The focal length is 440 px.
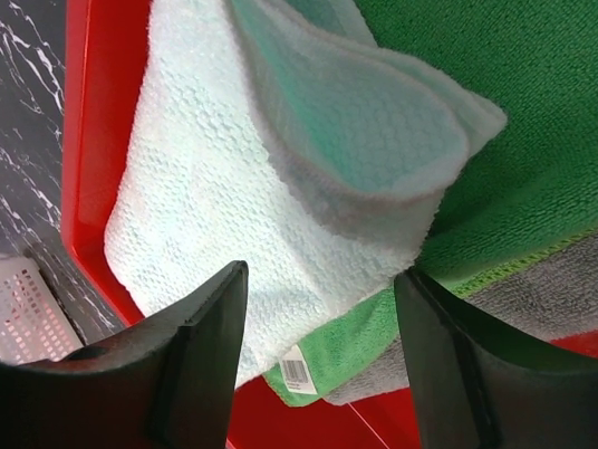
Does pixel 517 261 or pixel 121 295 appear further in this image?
pixel 121 295

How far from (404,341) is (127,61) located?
14.8cm

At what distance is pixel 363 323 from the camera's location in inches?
7.23

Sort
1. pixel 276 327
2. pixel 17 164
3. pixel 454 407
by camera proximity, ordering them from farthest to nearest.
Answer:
pixel 17 164 > pixel 276 327 > pixel 454 407

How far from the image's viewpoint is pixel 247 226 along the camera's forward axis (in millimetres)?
181

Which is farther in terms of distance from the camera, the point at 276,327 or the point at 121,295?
the point at 121,295

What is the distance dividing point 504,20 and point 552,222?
5.2 centimetres

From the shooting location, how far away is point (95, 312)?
0.628 meters

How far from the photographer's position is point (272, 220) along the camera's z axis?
168 millimetres

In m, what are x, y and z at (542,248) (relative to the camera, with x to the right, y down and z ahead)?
(0.066, 0.007, 0.115)

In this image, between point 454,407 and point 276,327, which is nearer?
point 454,407

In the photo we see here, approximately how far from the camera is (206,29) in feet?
0.366

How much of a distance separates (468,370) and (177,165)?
152 millimetres

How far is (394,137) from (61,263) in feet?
2.041

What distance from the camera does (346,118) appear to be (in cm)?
10.9

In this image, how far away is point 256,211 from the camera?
17.3cm

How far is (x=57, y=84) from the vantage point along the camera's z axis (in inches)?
14.54

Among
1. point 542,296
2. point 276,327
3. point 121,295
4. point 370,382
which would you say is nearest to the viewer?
point 542,296

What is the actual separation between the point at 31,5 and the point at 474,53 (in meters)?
0.355

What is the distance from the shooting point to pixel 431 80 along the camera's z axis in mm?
103

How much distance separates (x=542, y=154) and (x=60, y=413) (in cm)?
11.0

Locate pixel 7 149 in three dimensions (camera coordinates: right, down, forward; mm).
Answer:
(-347, -90, 535)

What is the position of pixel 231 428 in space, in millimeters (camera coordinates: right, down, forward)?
(-41, 123, 269)
